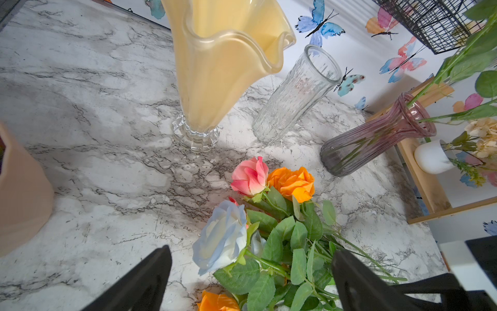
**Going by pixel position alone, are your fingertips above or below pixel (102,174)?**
below

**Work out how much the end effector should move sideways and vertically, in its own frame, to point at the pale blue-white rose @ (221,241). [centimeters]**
left 3.0 centimetres / down 6.5 centimetres

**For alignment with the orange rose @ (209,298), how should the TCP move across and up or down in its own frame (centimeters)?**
left 5.2 centimetres / down 16.0 centimetres

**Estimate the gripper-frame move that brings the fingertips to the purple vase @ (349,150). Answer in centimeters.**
right 23.2 centimetres / down 8.1 centimetres / forward 31.0 centimetres

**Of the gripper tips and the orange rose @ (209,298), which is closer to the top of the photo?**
the gripper tips

